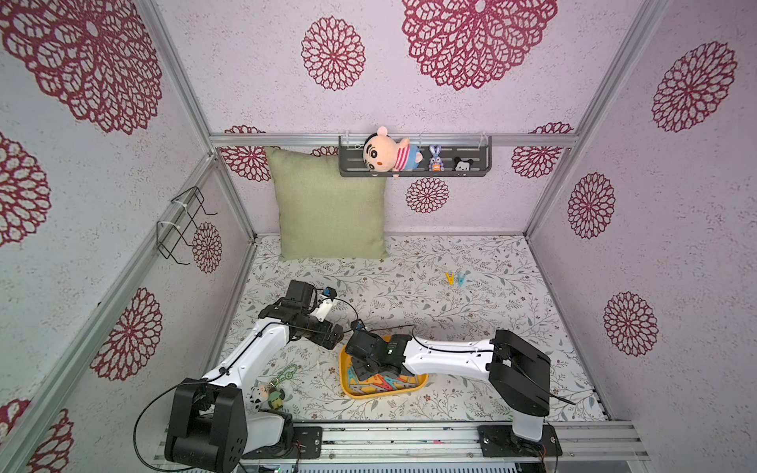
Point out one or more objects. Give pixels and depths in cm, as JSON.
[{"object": "grey clothespin", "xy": [356, 387], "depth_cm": 83.6}, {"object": "plush keychain with green ring", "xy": [269, 391], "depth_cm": 82.5}, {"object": "green cushion pillow", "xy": [332, 207], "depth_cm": 100.0}]
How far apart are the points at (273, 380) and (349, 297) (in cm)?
35.4
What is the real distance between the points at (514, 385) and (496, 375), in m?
0.030
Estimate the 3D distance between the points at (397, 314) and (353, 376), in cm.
25.7
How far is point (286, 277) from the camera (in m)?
1.107
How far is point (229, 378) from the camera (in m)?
0.449
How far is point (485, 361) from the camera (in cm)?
48.2
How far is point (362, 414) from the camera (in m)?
0.804
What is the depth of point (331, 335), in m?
0.777
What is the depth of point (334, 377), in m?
0.867
